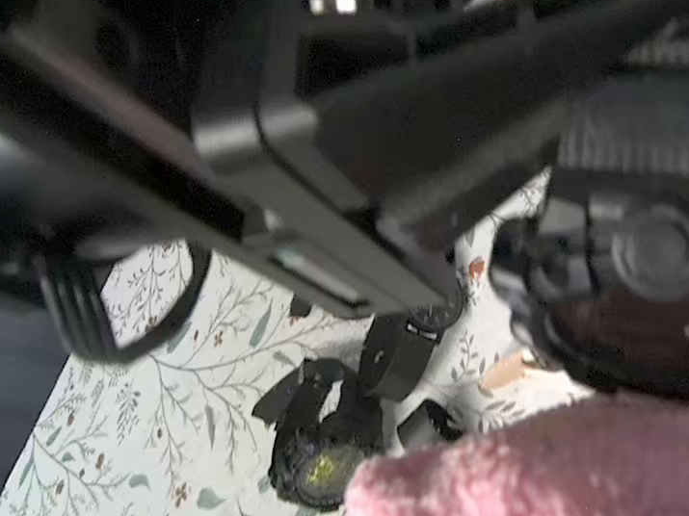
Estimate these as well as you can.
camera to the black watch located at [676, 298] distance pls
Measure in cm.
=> approximately 7.8 cm
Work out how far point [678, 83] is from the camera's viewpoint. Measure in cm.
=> approximately 8.1 cm
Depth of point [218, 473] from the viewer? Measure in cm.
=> approximately 49.9 cm
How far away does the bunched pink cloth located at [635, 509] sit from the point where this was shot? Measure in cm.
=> approximately 7.7 cm
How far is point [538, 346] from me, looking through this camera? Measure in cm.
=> approximately 10.2 cm
